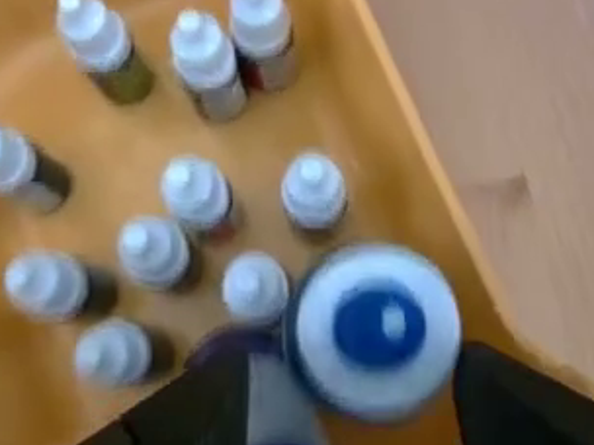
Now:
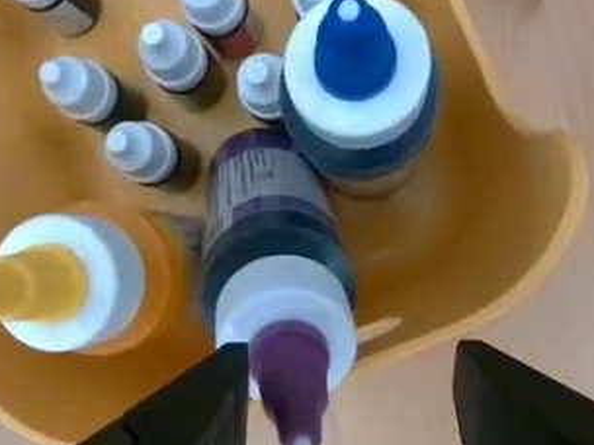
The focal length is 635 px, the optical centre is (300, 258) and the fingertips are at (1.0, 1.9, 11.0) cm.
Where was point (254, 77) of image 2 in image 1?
[242, 285]
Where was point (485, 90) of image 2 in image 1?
[500, 324]
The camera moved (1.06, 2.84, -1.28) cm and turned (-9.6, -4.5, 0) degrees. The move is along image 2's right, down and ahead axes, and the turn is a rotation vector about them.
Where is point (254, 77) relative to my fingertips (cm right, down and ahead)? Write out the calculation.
Same point in image 1: (242, 285)
Lens distortion: small
Corrected for the turn = (242, 285) rotated by (9.6, 4.5, 0) degrees = (292, 178)
Shift in y = 178 - 77 = 101 px
Pixels from centre = 178 - 258 = -80 px
Depth = (focal length × move down - pixels from centre × move ahead) / shift = (635 × 2.84 - (-80) × (-1.28)) / 101 = (1803.4 - 102.4) / 101 = 1701 / 101 = 16.8 cm
Right of the camera = (x - centre x) × depth / focal length = (254 - 300) × 16.8 / 635 = -1.2 cm
Down from the camera = (y - centre y) × depth / focal length = (77 - 258) × 16.8 / 635 = -4.8 cm
Offset = (right, down, depth) - fingertips = (-1.2, -4.8, 16.8) - (1.0, 1.9, 11.0) = (-2.2, -6.7, 5.8) cm
Between the fingers? no
